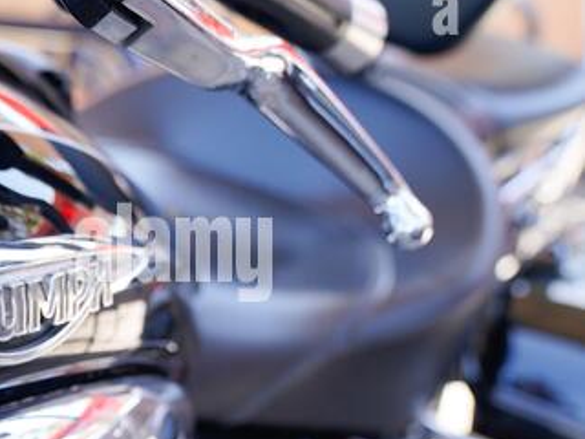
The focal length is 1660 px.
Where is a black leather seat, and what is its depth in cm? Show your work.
Pixel: (322, 258)
Edges: (132, 86), (439, 375)
Size in the image = √((439 - 132)² + (375 - 86)²) = 422 px
True size ≈ 31.7 cm
Depth = focal length · true size / size in the image = 1660 · 31.7 / 422 = 124.7 cm
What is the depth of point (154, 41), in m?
0.848
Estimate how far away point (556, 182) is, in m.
1.408
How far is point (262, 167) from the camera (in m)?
1.258
